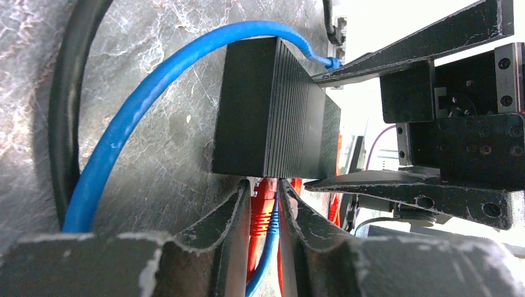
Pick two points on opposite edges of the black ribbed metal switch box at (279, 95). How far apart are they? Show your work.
Real size ≈ 6.5 cm
Opposite edges: (273, 176), (284, 44)
Size in the image = √((284 - 273)² + (176 - 44)²) = 132 px
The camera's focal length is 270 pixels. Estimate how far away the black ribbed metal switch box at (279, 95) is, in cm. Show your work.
Distance from the camera = focal length × real size / size in the image = 270 × 6.5 / 132 = 13.3 cm
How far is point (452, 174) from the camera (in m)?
0.17
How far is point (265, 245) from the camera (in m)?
0.15
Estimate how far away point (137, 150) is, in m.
0.10
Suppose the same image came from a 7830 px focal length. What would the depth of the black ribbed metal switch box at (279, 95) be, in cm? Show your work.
Distance from the camera = focal length × real size / size in the image = 7830 × 6.5 / 132 = 385.6 cm
